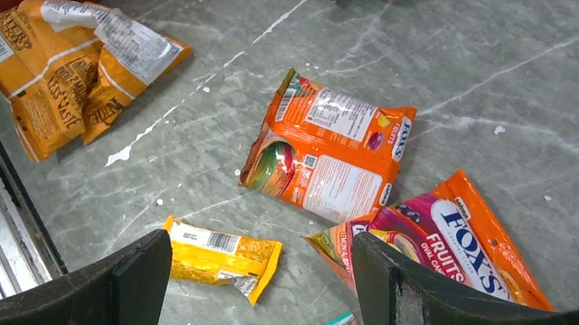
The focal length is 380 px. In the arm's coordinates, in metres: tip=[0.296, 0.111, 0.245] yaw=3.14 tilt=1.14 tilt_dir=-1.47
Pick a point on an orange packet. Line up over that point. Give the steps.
Orange packet: at (446, 228)
Where the gripper would land: (325, 266)
Error right in the picture ≈ 0.109 m
Error up in the picture ≈ 0.030 m
Picture right, in the arm's axes = (cos(yaw), sin(yaw)) = (cos(3.14), sin(3.14)) = (-1.000, 0.002)
Picture up, in the arm's axes = (-sin(yaw), cos(yaw)) = (-0.002, -1.000)
Move = error right × picture right + error up × picture up = 0.109 × (-1.000, 0.002) + 0.030 × (-0.002, -1.000) = (-0.109, -0.030) m
Target = tip + move = (0.296, 0.111) + (-0.109, -0.030) = (0.187, 0.081) m
Length of the move = √((-0.109)² + (-0.030)²) = 0.113 m
Already lined up (within 0.02 m)? 0.113 ≥ 0.02, so no
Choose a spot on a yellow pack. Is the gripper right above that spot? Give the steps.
Yellow pack: at (209, 257)
Where the gripper would land: (325, 266)
Error right in the picture ≈ -0.113 m
Error up in the picture ≈ 0.009 m
Picture right, in the arm's axes = (cos(yaw), sin(yaw)) = (cos(3.14), sin(3.14)) = (-1.000, 0.002)
Picture up, in the arm's axes = (-sin(yaw), cos(yaw)) = (-0.002, -1.000)
Move = error right × picture right + error up × picture up = -0.113 × (-1.000, 0.002) + 0.009 × (-0.002, -1.000) = (0.113, -0.009) m
Target = tip + move = (0.296, 0.111) + (0.113, -0.009) = (0.409, 0.102) m
Length of the move = √(0.113² + (-0.009)²) = 0.113 m
Lined up (within 0.02 m)? 0.113 ≥ 0.02, so no
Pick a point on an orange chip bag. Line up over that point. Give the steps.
Orange chip bag: at (328, 150)
Where the gripper would land: (325, 266)
Error right in the picture ≈ 0.009 m
Error up in the picture ≈ 0.107 m
Picture right, in the arm's axes = (cos(yaw), sin(yaw)) = (cos(3.14), sin(3.14)) = (-1.000, 0.002)
Picture up, in the arm's axes = (-sin(yaw), cos(yaw)) = (-0.002, -1.000)
Move = error right × picture right + error up × picture up = 0.009 × (-1.000, 0.002) + 0.107 × (-0.002, -1.000) = (-0.009, -0.107) m
Target = tip + move = (0.296, 0.111) + (-0.009, -0.107) = (0.287, 0.004) m
Length of the move = √((-0.009)² + (-0.107)²) = 0.107 m
Already lined up (within 0.02 m)? 0.107 ≥ 0.02, so no
